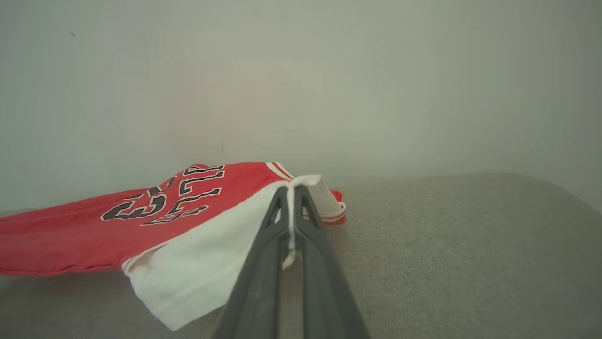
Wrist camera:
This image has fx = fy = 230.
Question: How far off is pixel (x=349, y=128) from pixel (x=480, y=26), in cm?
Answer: 23.5 cm

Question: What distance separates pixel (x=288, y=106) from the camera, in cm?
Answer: 41.0 cm

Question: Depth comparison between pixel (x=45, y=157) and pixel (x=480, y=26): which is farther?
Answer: pixel (x=45, y=157)

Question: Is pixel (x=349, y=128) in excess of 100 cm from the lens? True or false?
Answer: false

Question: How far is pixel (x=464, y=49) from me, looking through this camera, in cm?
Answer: 33.8 cm

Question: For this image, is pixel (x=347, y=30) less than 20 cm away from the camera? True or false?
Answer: false

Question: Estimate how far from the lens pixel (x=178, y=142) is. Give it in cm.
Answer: 47.1 cm

